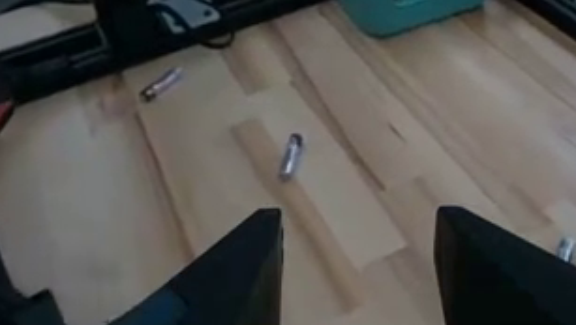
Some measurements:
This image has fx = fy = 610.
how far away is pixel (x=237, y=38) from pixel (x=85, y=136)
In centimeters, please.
about 17.9 cm

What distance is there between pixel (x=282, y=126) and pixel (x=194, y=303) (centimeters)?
about 44.4 cm

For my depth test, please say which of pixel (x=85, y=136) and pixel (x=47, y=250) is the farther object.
pixel (x=85, y=136)

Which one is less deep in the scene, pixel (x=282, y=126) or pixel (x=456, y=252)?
pixel (x=456, y=252)

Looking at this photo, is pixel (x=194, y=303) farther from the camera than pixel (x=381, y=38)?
no

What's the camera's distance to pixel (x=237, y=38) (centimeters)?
about 60.9 cm

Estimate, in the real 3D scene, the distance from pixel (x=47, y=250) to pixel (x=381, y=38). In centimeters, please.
about 34.9 cm

